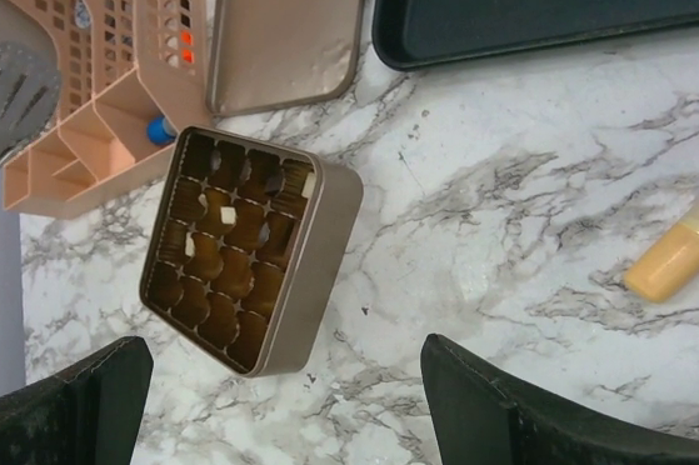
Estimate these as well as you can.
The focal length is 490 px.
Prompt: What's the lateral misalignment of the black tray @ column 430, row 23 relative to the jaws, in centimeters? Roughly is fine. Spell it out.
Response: ten centimetres to the right

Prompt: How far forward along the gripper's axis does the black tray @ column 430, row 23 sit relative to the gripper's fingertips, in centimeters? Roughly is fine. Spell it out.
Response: thirty centimetres

